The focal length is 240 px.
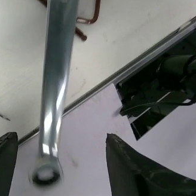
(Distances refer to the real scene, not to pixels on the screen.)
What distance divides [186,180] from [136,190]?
1.6 centimetres

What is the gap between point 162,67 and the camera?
1.358 ft

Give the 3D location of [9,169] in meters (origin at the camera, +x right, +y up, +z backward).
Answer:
(-0.051, -0.041, -0.128)

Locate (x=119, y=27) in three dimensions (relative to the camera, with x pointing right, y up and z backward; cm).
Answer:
(3.3, 11.1, -38.4)

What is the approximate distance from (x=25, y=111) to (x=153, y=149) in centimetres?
26.6

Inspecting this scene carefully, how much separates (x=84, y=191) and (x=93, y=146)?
80 millimetres

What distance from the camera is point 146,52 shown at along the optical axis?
1.373 ft

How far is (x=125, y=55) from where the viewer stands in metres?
0.40

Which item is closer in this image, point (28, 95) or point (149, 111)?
point (28, 95)

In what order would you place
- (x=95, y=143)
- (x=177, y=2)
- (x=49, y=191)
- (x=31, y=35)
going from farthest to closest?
1. (x=177, y=2)
2. (x=95, y=143)
3. (x=49, y=191)
4. (x=31, y=35)

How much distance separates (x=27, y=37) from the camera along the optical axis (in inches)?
12.27

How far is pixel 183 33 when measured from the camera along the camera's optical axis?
447mm

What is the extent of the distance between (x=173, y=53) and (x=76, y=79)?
19.0cm

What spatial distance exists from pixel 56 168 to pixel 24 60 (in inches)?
6.87

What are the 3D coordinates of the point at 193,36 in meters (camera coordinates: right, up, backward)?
(0.173, 0.111, -0.458)

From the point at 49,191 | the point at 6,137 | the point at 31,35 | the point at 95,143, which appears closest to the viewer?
the point at 6,137

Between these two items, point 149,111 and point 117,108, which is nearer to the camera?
point 117,108

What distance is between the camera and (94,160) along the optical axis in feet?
1.30

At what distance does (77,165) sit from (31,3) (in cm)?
25.2

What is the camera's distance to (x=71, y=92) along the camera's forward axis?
0.36 meters

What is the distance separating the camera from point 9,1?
29.4cm

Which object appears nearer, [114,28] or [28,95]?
[28,95]

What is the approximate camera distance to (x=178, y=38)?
44.3 cm
